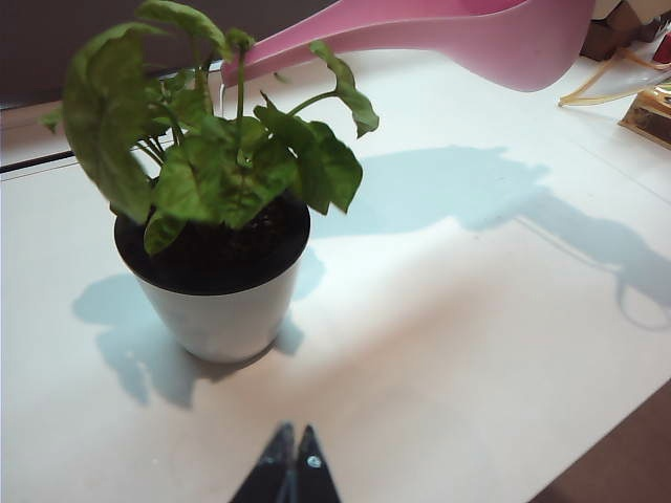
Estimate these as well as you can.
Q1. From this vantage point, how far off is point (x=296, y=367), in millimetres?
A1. 406 millimetres.

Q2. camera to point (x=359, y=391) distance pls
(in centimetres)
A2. 39.6 centimetres.

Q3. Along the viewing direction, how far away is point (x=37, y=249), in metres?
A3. 0.468 metres.

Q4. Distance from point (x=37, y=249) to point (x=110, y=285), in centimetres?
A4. 9.1 centimetres.

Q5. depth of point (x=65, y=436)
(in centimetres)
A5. 34.8 centimetres.

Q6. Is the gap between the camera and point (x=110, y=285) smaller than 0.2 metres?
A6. No.

